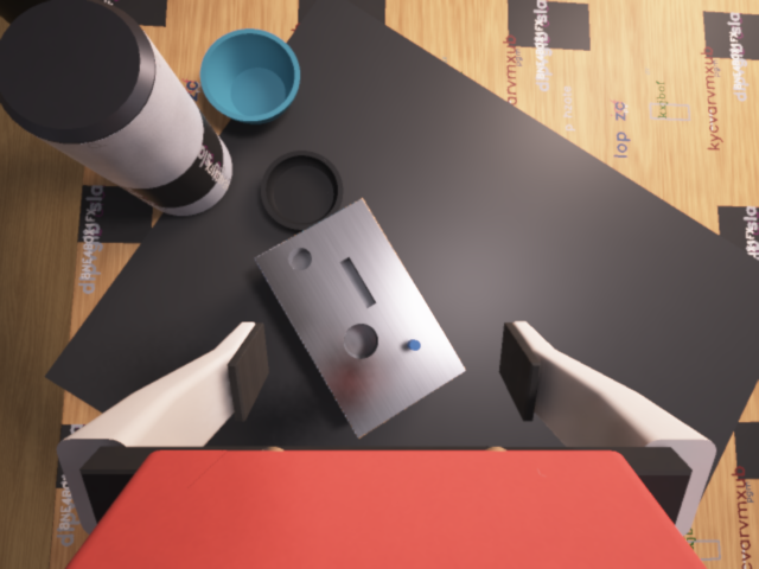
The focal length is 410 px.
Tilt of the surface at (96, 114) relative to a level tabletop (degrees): 0
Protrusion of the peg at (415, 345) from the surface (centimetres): 1.2
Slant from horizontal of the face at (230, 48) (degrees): 70
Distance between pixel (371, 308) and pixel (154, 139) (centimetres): 14.1
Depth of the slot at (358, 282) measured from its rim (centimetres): 1.3
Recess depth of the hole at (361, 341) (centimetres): 2.8
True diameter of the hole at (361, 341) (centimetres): 2.1
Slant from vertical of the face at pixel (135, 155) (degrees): 0
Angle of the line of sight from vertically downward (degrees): 7
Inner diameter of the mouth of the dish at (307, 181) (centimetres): 5.0
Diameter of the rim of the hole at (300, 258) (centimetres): 1.4
